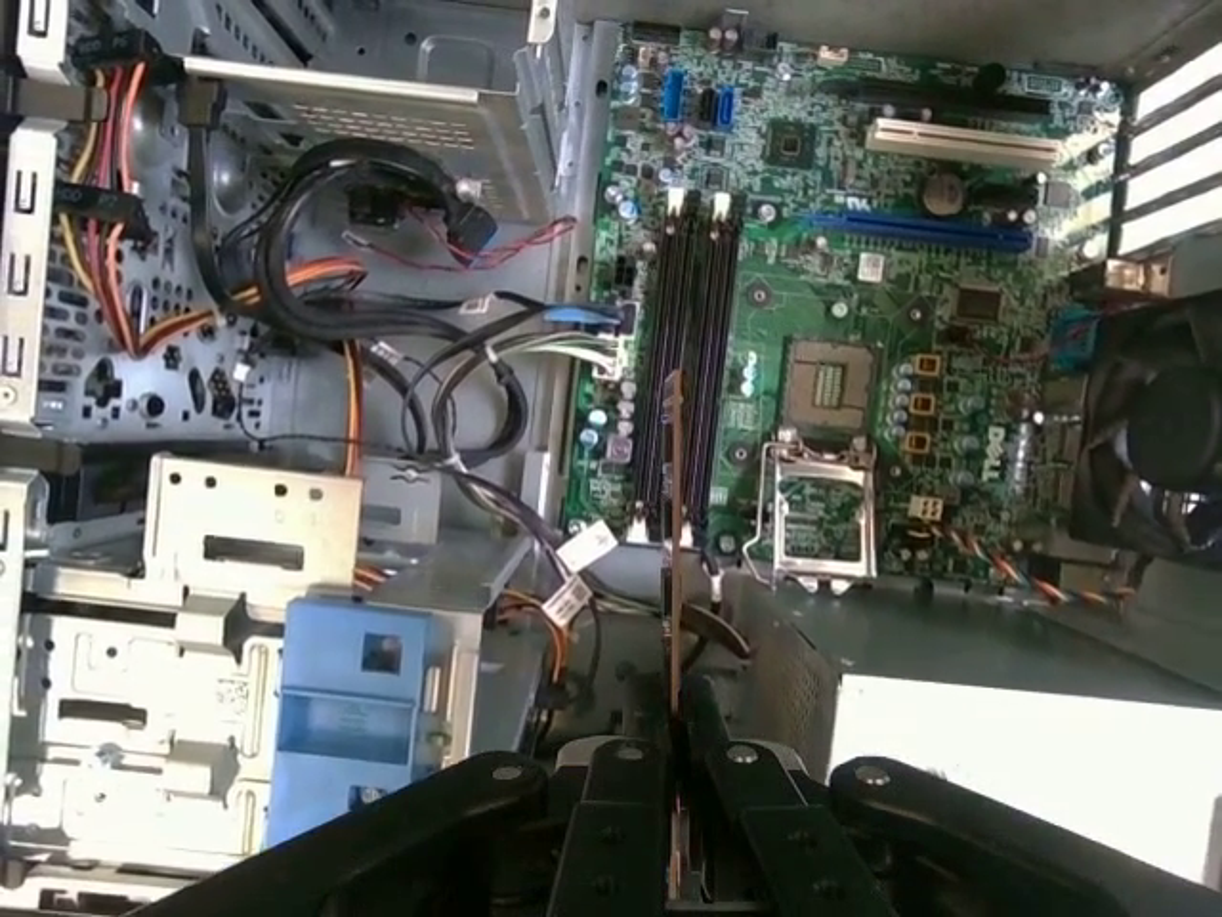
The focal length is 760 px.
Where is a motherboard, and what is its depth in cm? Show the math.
Location: (842, 234)
Edge pixels: (811, 581), (869, 54)
Size in pixels = sqrt((869 - 811)^2 + (581 - 54)^2) = 530 px
Real size: about 24.7 cm
Distance from the camera = focal length * real size / size in pixels = 760 * 24.7 / 530 = 35.4 cm
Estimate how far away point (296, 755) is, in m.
0.20
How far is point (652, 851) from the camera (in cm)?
8.2
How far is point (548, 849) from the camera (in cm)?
10.3
